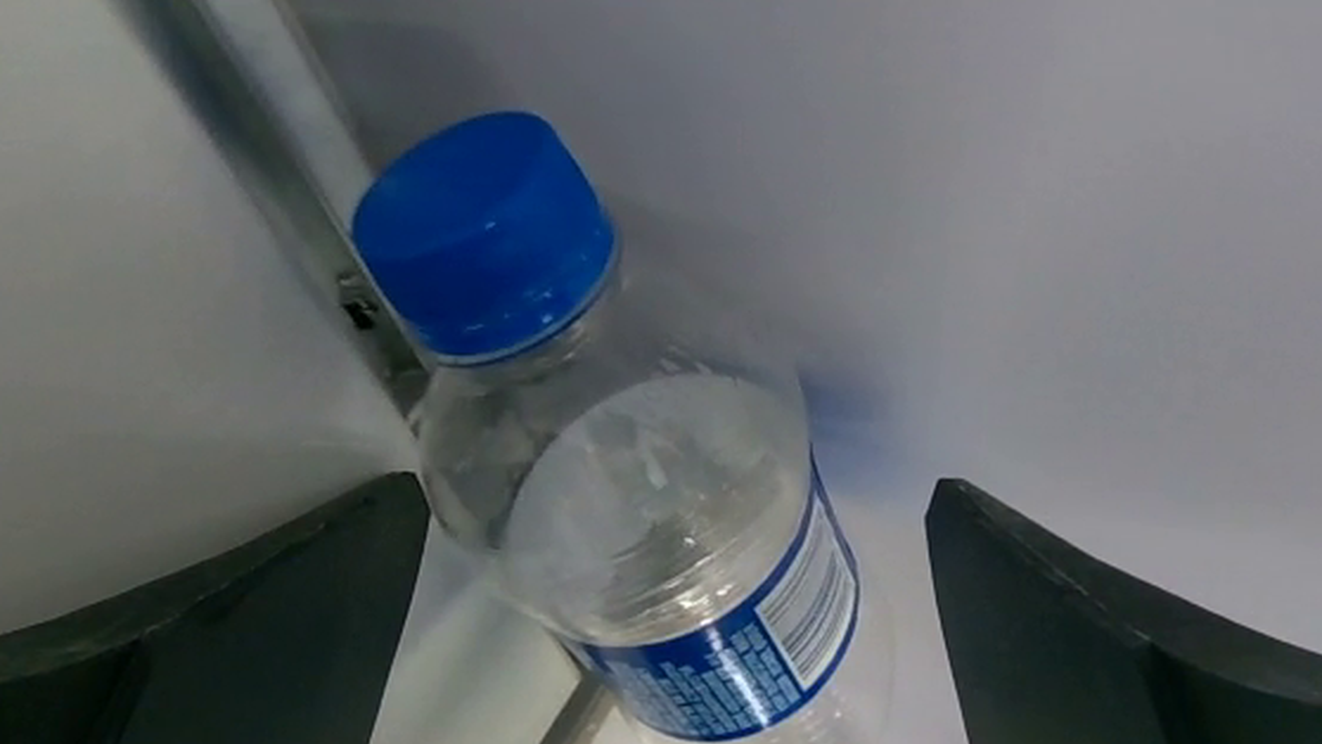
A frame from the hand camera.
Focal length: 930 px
Please provide the camera-relative position of the blue label as an (x, y, z) triple in inches, using the convention x right, y up, z backward. -> 0.1, -2.0, -6.2
